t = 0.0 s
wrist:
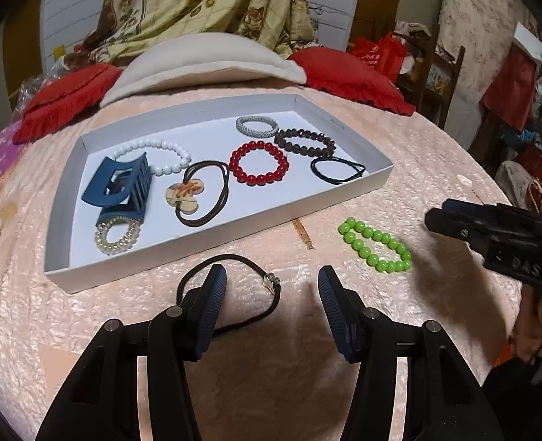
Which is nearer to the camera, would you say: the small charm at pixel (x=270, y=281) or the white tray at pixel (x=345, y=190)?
The small charm.

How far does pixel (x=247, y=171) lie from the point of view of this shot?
8 in.

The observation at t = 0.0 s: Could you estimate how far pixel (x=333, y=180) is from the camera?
9 in.

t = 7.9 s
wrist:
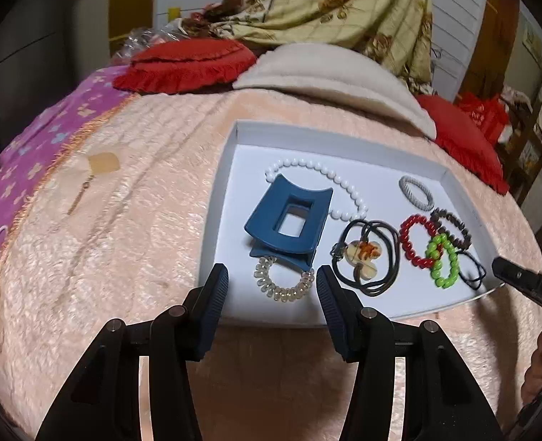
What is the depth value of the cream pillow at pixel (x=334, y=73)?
13 in.

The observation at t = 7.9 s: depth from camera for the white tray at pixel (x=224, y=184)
8 in.

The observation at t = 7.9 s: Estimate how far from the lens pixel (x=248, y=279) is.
6 in.

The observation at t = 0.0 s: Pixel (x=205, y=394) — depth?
4 in.

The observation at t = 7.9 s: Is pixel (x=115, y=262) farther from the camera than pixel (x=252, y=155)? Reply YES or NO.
NO.

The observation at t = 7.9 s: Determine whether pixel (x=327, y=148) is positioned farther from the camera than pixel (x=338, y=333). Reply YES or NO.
YES.

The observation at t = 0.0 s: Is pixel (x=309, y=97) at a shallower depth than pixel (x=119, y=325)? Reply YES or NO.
NO.

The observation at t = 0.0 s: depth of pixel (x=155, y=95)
14 in.

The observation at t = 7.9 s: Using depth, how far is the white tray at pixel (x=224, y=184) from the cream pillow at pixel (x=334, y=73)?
13 in.

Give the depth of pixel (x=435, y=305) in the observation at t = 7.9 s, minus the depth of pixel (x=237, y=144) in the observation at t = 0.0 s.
-4 in.

